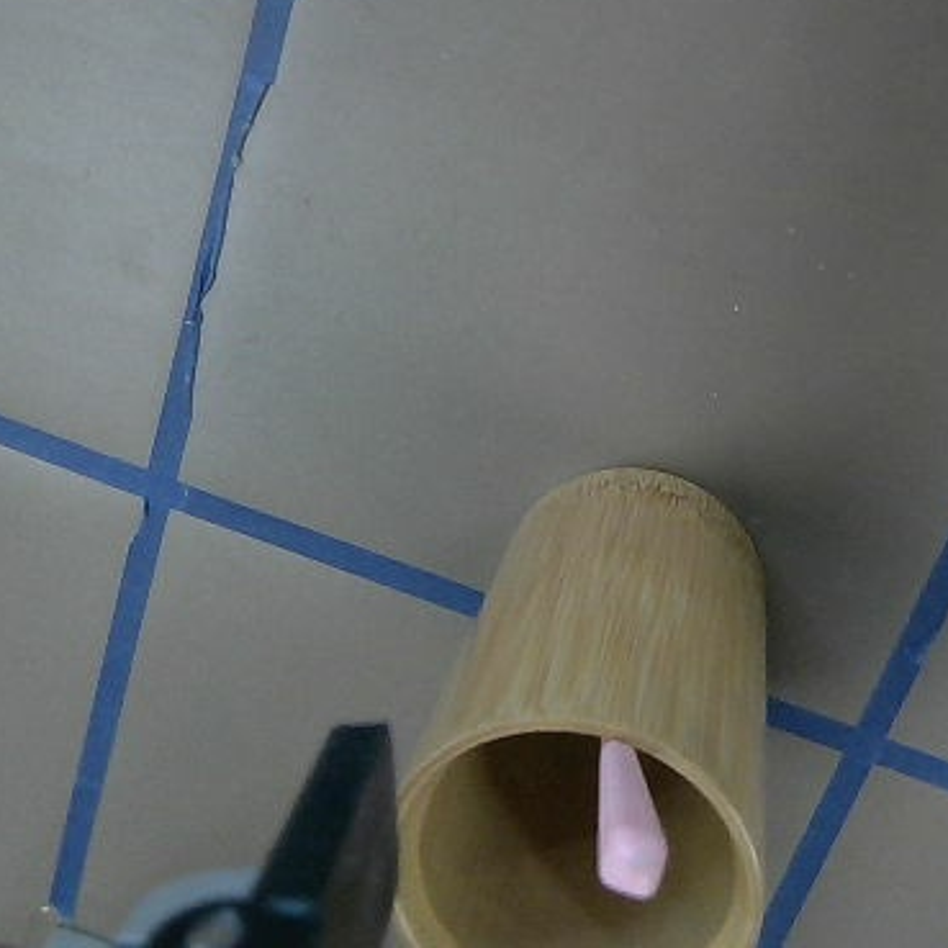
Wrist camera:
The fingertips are 19.2cm off the tabletop.
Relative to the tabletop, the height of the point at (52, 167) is 0.0cm.
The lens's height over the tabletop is 33.0cm.
